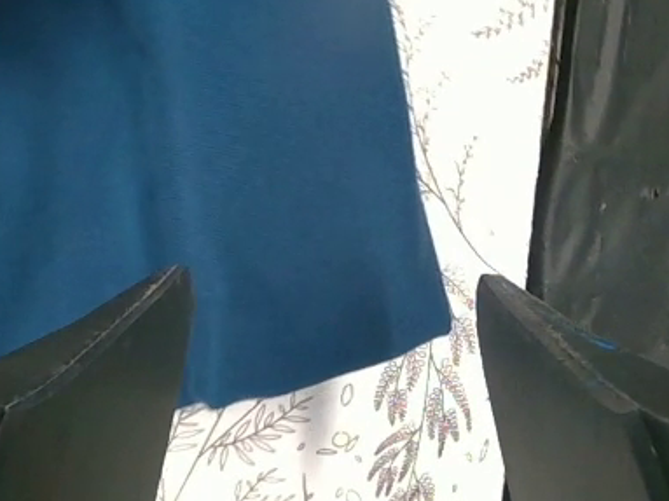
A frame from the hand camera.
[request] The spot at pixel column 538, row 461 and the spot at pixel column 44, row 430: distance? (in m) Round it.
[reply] About 0.07 m
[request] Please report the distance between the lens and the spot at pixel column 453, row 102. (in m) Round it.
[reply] About 0.23 m
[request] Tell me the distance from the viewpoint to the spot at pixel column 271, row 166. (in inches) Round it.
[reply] About 7 in
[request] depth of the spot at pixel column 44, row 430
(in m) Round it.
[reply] About 0.08 m
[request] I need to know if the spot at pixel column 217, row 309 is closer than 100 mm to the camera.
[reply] No
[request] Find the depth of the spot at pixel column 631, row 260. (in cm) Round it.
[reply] About 25 cm
